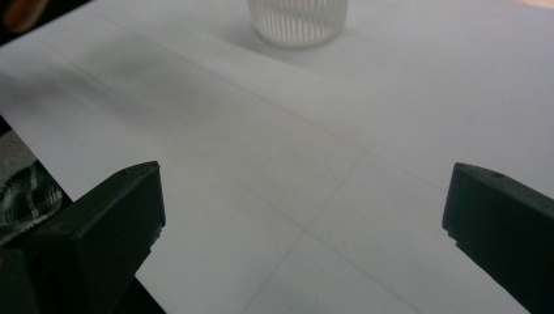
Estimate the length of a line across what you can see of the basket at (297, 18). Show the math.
True size ≈ 11.3 cm
Opposite edges: (252, 24), (344, 24)
Size in the image = 344 − 252 = 92 px
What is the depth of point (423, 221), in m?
0.218
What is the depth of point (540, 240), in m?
0.063
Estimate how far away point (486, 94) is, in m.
0.281
